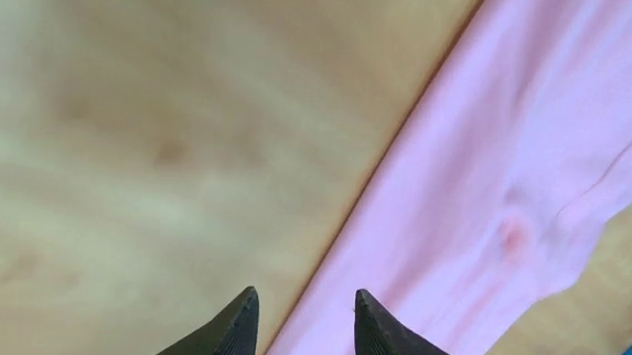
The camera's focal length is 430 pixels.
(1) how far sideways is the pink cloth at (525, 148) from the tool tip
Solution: With respect to the gripper tips, the lateral displacement of the pink cloth at (525, 148) is 11.7 centimetres to the right.
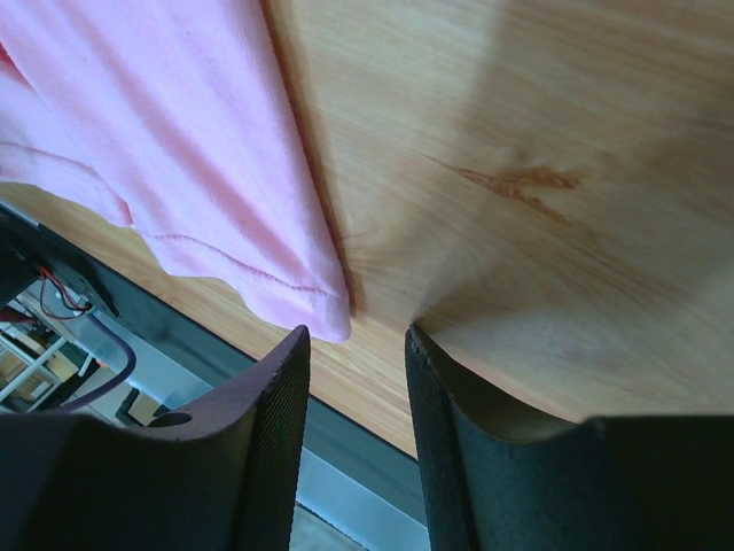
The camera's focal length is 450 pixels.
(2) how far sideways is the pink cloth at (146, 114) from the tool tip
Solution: With respect to the gripper tips, the lateral displacement of the pink cloth at (146, 114) is 6.1 centimetres to the left.
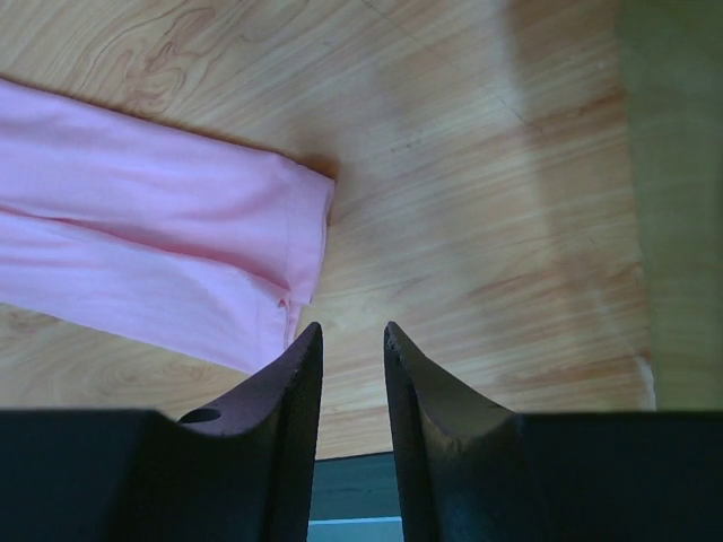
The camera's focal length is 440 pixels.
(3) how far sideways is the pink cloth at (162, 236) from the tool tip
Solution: With respect to the gripper tips, the lateral displacement of the pink cloth at (162, 236) is 13.4 centimetres to the left.
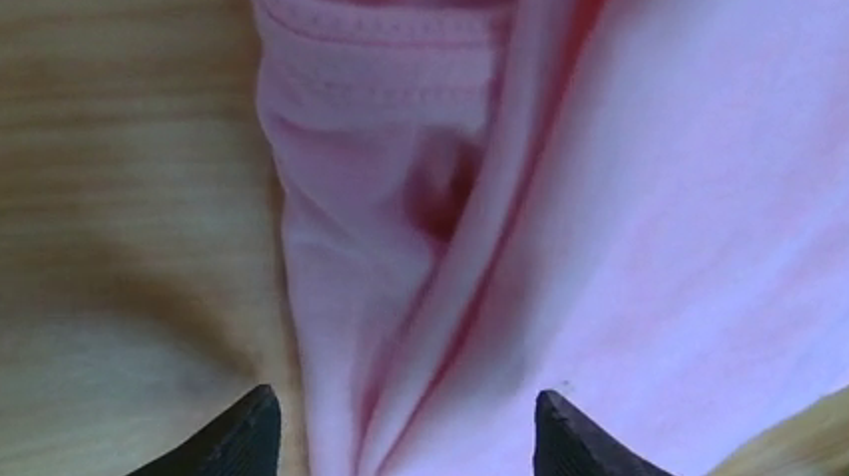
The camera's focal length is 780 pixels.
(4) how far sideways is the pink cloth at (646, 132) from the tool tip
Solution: With respect to the gripper tips, the lateral displacement of the pink cloth at (646, 132) is 3.7 centimetres to the right.
